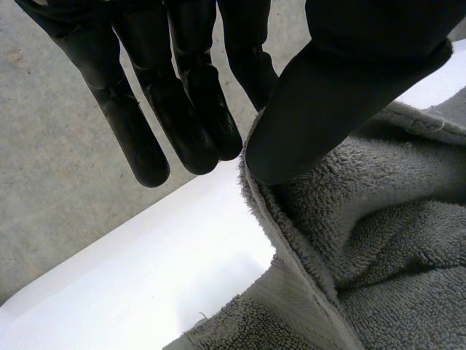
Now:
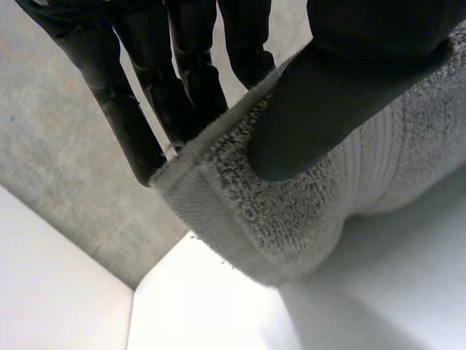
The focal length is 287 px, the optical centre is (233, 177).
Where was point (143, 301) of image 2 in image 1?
[0, 323]
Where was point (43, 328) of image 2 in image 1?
out of view
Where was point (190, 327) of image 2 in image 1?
out of view
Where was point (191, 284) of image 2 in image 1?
[59, 314]
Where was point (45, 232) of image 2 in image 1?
out of view
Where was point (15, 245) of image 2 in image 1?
out of view
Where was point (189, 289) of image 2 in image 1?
[54, 319]
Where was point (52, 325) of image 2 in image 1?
out of view
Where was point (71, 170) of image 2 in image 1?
out of view
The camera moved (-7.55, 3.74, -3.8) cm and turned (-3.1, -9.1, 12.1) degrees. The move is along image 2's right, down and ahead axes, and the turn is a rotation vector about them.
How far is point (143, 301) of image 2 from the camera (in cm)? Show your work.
Match in image 1: (0, 323)
Lens distortion: small
Without the rotation = (0, 323) rotated by (3.1, 9.1, -12.1) degrees = (101, 327)
Disparity in x = 101 - 143 = -42 px
Pixels from centre = 101 - 233 = -132 px
Depth = (focal length × move right - pixels from centre × move ahead) / disparity = (287 × (-7.55) - (-132) × (-3.8)) / (-42) = (-2166.85 - 501.6) / (-42) = -2668.45 / (-42) = 63.5 cm
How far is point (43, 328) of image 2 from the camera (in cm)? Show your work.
Match in image 1: out of view, so can't triangulate
Depth ≈ 44.2 cm
